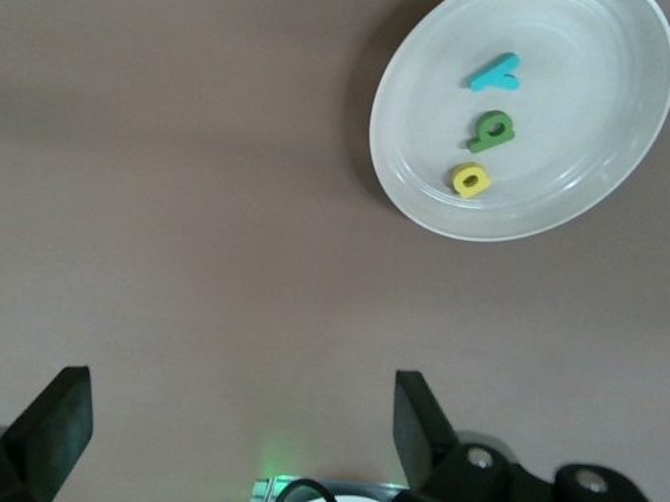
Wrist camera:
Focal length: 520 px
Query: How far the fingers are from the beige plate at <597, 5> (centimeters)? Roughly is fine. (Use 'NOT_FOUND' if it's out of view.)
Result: It's 31 centimeters.
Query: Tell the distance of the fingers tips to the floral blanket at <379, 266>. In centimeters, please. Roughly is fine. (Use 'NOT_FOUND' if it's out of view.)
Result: NOT_FOUND
